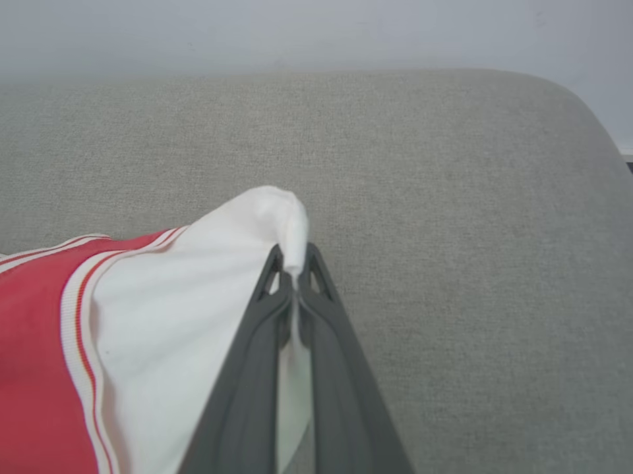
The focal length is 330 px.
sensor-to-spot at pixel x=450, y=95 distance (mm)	318
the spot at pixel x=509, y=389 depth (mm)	196
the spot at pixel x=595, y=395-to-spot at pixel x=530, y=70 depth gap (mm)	289
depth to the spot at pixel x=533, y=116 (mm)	308
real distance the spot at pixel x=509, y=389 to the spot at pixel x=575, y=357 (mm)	50
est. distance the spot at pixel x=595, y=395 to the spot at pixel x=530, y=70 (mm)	472
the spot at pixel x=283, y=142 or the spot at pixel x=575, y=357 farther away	spot at pixel x=283, y=142
